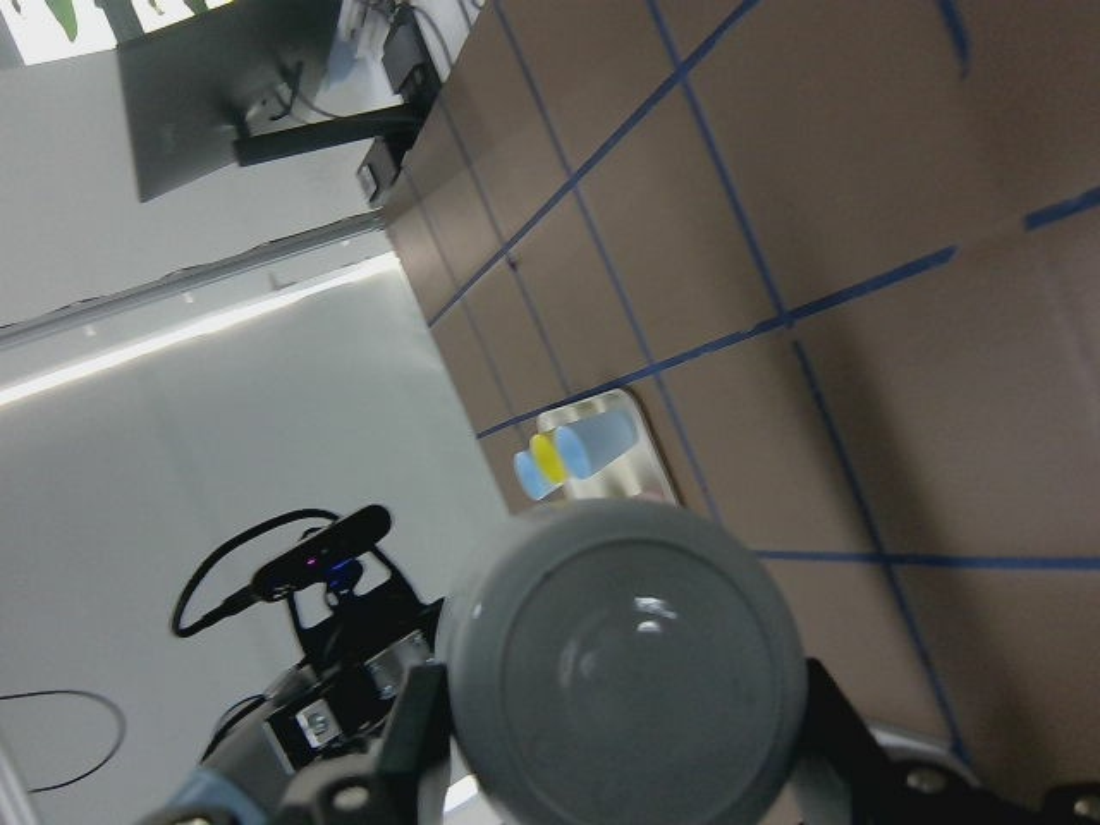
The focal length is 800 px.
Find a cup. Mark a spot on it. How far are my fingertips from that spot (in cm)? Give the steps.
Where the fingertips would meet: at (612, 700), depth ≈ 16.0 cm
Cup: at (590, 442), depth ≈ 88.7 cm
Forward = object depth - fingertip depth = 88.7 - 16.0 = 72.7 cm
Right of the fingertips ≈ 2.9 cm
Down from the fingertips ≈ -2.4 cm
Distance = √(forward² + right² + down²) = √(72.7² + 2.9² + (-2.4)²) = 72.8 cm
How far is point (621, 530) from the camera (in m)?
0.142
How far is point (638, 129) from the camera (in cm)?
72.3
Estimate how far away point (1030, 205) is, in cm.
47.6
